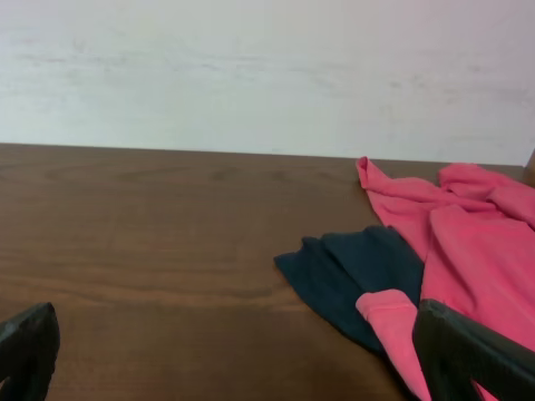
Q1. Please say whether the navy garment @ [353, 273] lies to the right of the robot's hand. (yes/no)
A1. Yes

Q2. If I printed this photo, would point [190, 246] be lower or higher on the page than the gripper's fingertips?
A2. Higher

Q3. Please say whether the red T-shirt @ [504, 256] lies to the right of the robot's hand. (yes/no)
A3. Yes

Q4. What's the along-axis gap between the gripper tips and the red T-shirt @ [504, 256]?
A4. Around 21 cm

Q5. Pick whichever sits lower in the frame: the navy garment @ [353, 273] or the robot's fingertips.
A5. The robot's fingertips

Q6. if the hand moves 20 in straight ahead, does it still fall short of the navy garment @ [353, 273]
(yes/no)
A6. No

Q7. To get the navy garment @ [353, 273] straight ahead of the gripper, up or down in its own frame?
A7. Down

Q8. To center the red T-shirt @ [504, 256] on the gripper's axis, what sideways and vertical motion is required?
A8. Right: 25 cm / down: 11 cm

